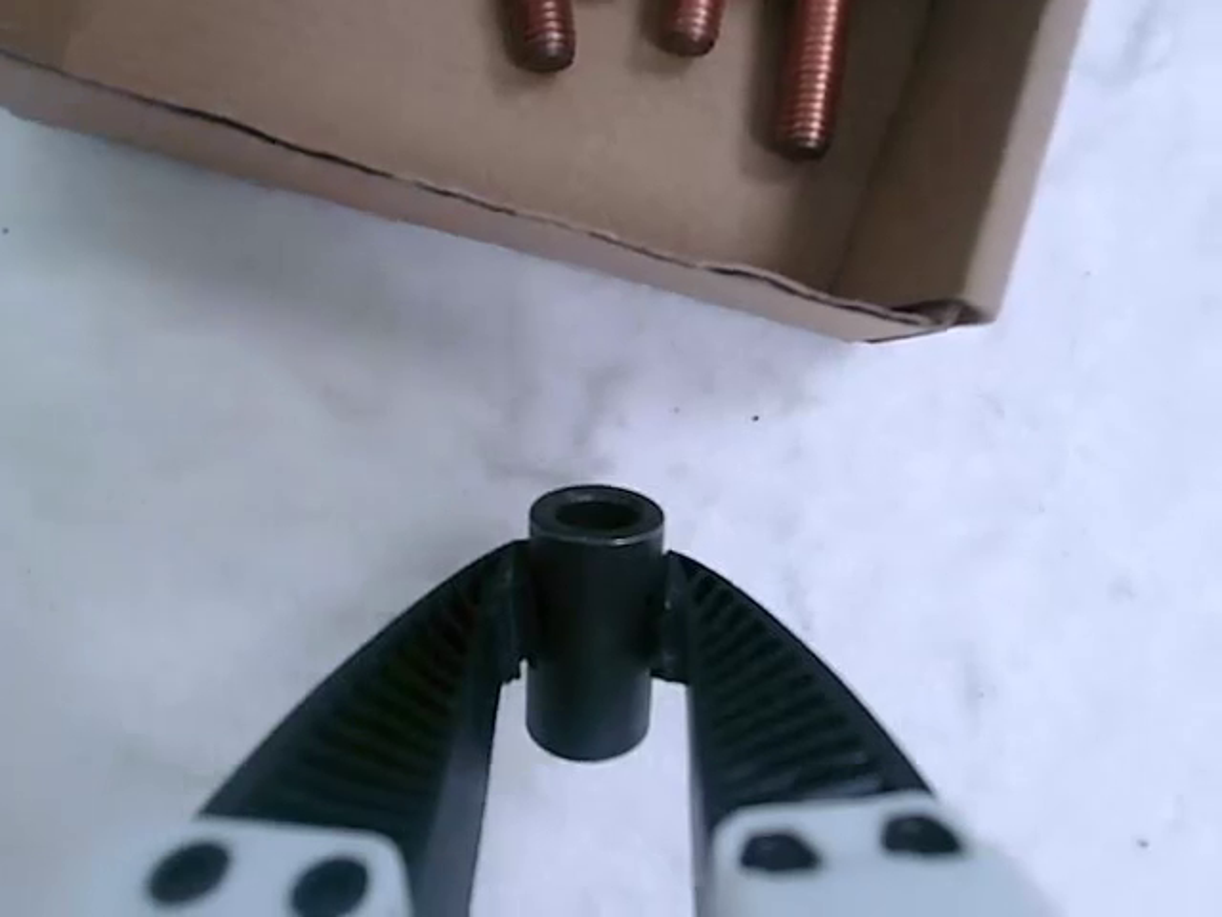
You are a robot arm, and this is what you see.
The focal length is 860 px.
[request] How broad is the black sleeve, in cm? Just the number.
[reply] 2.1
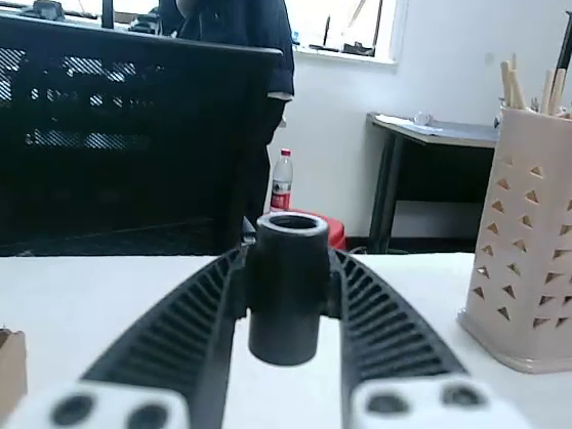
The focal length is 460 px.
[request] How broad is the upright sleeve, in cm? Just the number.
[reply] 2.0
